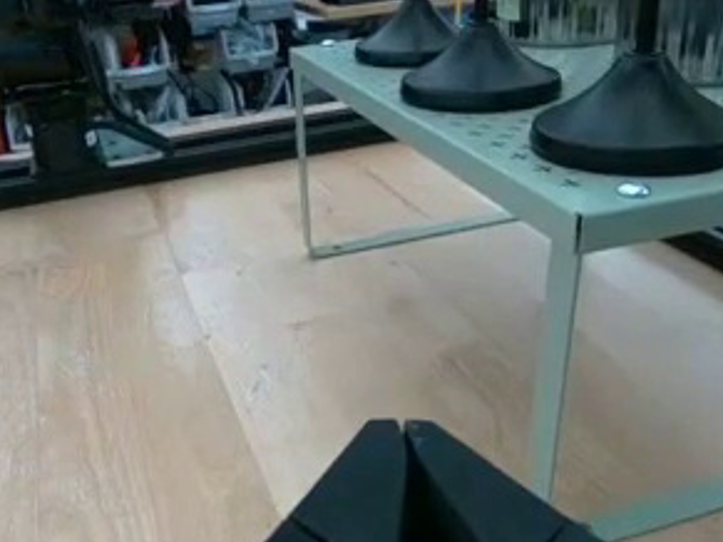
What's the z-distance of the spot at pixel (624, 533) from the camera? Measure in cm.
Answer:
It's about 29.9 centimeters away.
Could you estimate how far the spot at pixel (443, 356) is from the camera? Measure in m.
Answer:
Approximately 0.419 meters.
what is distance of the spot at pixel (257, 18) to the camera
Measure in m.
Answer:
About 2.238 meters from the camera.
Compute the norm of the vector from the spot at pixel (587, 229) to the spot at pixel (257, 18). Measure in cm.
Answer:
Somewhere around 215.4 centimeters.
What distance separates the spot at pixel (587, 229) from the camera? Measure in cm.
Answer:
Around 22.4 centimeters.
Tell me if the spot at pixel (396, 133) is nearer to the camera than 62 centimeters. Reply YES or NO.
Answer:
YES.
